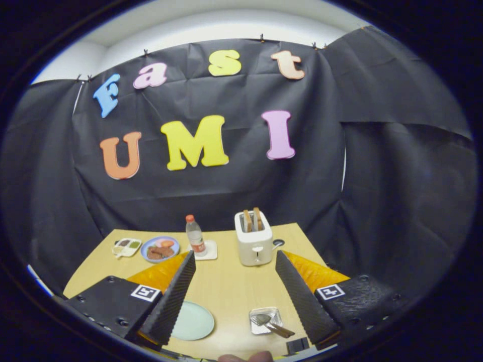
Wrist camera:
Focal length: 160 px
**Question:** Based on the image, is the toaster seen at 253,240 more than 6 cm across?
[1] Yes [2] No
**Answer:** [1] Yes

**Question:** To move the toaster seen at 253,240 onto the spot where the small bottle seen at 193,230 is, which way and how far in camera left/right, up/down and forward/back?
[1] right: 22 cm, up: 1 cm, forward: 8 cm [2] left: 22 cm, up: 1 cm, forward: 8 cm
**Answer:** [2] left: 22 cm, up: 1 cm, forward: 8 cm

